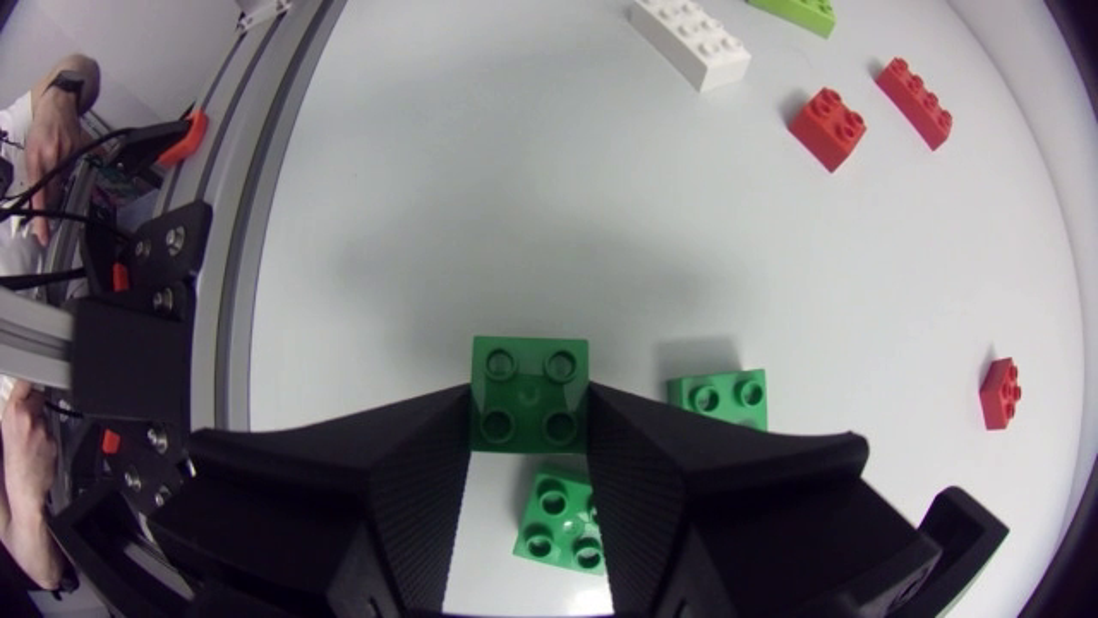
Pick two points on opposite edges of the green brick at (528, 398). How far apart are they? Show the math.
Actual size ≈ 3.3 cm
Opposite edges: (527, 454), (531, 337)
Size in pixels = √((531 − 527)² + (454 − 337)²) = 117 px
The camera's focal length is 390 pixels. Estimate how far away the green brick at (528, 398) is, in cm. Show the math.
Depth = focal length × actual size / size in pixels = 390 × 3.3 / 117 = 11.0 cm
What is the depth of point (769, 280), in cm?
13.8
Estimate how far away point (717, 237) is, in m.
0.144
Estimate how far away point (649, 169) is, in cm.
15.5
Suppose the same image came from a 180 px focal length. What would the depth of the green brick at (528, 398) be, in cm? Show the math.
Depth = focal length × actual size / size in pixels = 180 × 3.3 / 117 = 5.1 cm
